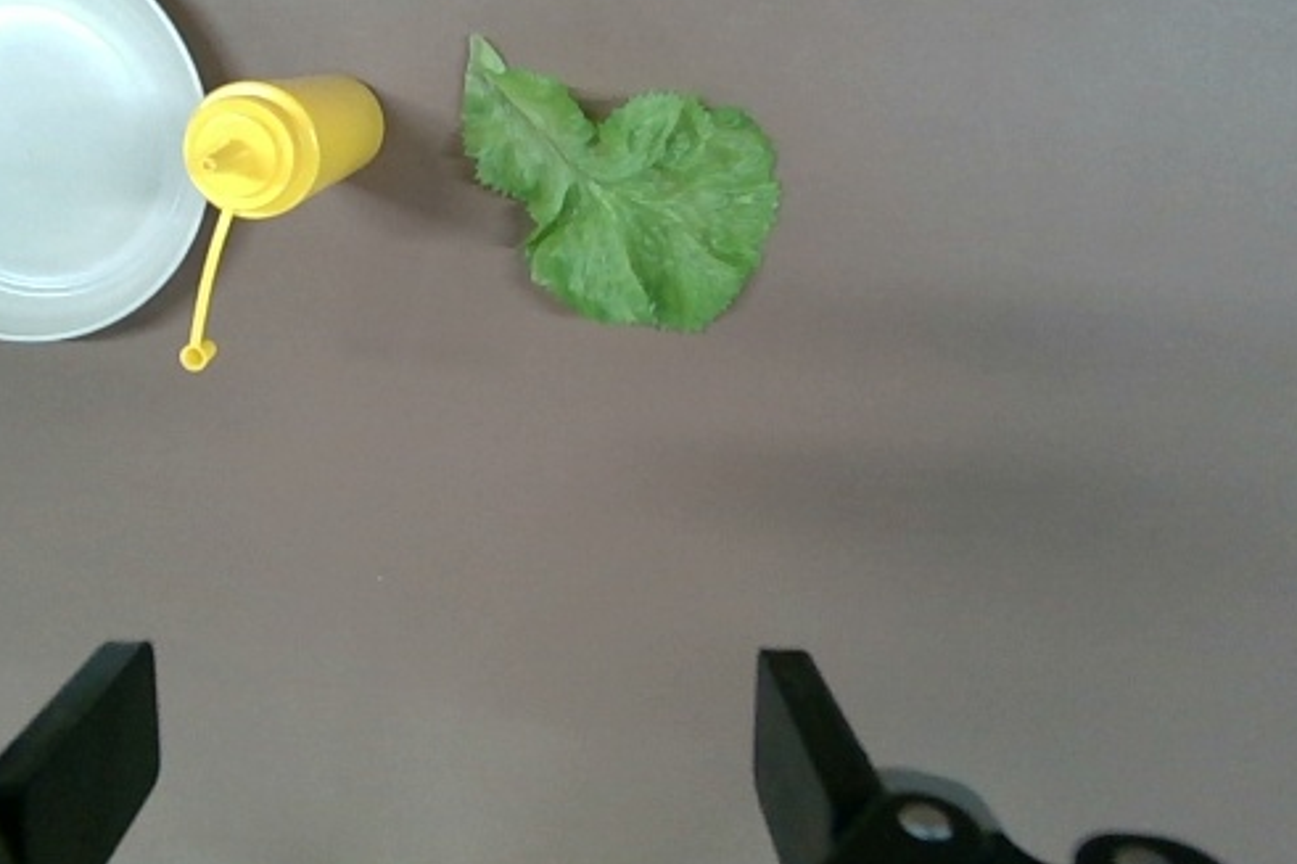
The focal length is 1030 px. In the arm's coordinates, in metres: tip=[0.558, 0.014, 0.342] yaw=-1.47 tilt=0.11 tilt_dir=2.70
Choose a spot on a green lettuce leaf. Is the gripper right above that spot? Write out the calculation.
Green lettuce leaf: pixel (651, 202)
Going straight down, the gripper lands at: (541, 282)
Offset right in the picture ≈ 0.051 m
Offset up in the picture ≈ 0.036 m
Picture right, in the arm's axes = (cos(yaw), sin(yaw)) = (cos(-1.47), sin(-1.47)) = (0.101, -0.995)
Picture up, in the arm's axes = (-sin(yaw), cos(yaw)) = (0.995, 0.101)
Move = offset right · picture right + offset up · picture up = 0.051 · (0.101, -0.995) + 0.036 · (0.995, 0.101) = (0.041, -0.047) m
Goal = tip + move = (0.558, 0.014) + (0.041, -0.047) = (0.599, -0.033) m
Distance to move = √(0.041² + (-0.047)²) = 0.062 m
Lined up (within 0.02 m)? 0.062 ≥ 0.02, so no
